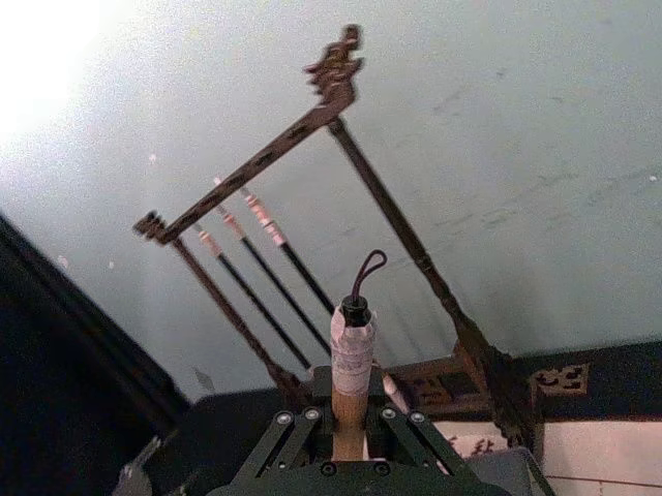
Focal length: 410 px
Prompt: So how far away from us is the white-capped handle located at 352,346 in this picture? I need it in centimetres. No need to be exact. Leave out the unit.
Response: 12

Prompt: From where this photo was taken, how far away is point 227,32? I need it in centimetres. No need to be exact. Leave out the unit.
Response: 41

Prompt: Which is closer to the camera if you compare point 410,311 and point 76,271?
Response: point 410,311

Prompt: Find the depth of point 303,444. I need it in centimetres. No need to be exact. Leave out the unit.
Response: 12

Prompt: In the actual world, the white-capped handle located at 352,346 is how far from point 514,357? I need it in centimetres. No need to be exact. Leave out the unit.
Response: 42

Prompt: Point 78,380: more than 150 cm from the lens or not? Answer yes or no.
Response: no

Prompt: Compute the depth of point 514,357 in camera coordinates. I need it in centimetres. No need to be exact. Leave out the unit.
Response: 47

